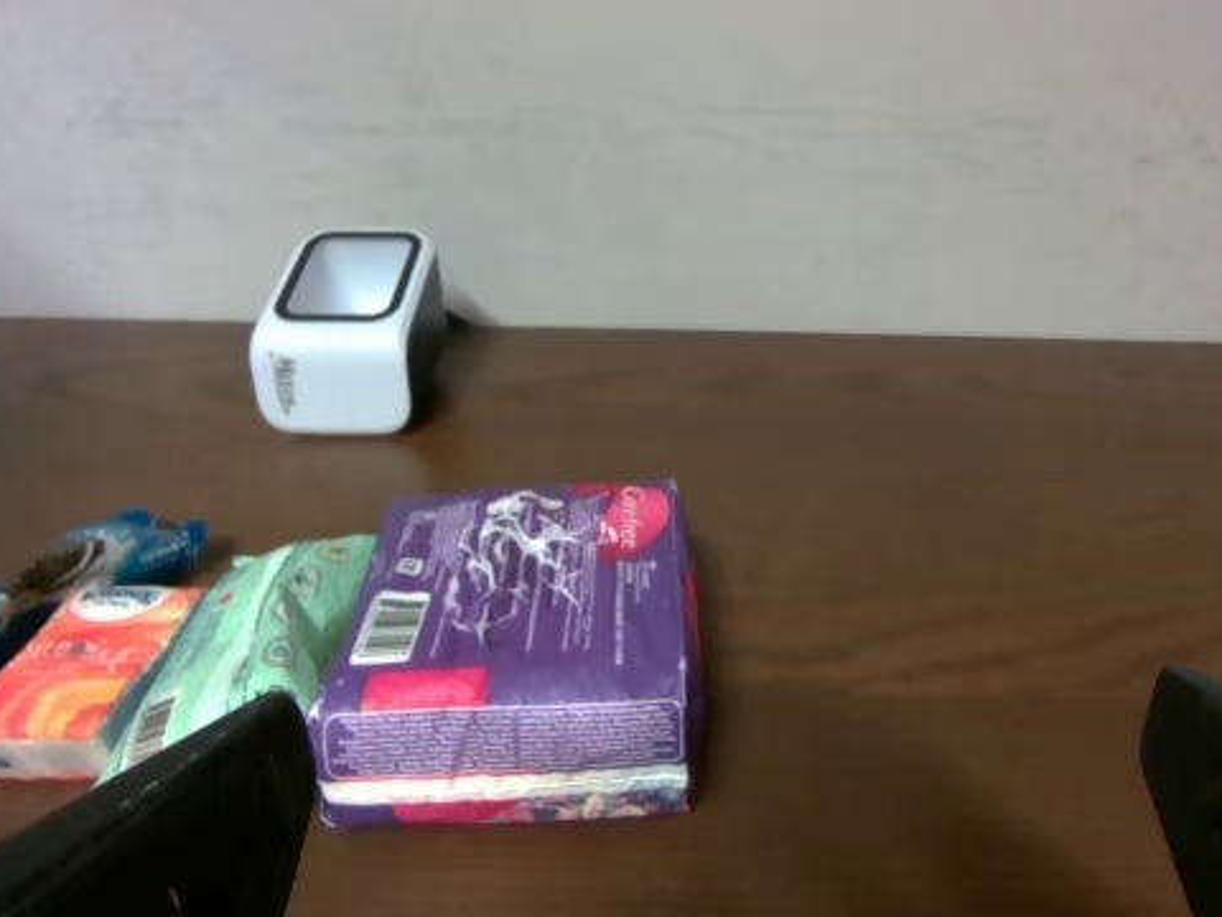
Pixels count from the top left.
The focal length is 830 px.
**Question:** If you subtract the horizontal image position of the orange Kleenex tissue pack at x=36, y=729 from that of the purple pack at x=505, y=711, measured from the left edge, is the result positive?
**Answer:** Yes.

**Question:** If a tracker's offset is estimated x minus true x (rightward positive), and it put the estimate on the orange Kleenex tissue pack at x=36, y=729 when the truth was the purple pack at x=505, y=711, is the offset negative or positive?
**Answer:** Negative.

